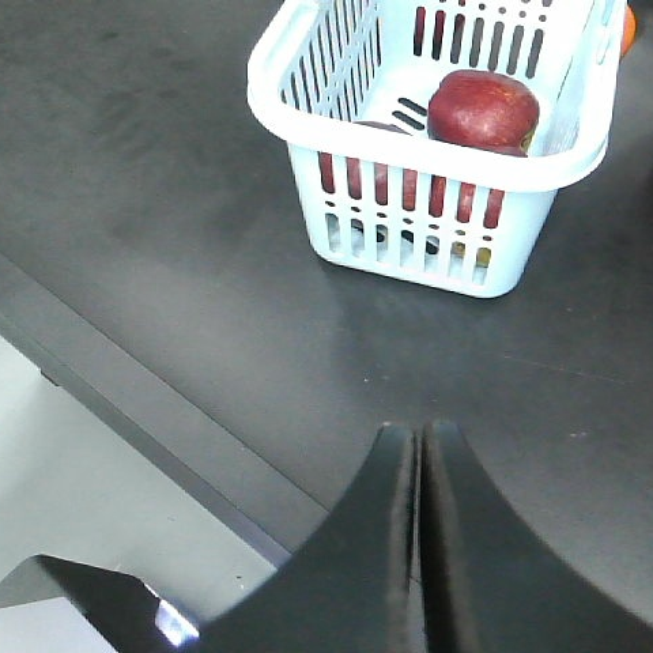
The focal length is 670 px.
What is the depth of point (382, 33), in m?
0.569
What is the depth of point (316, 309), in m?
0.461
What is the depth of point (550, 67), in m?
0.564
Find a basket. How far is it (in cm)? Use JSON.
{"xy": [333, 64], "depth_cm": 46.7}
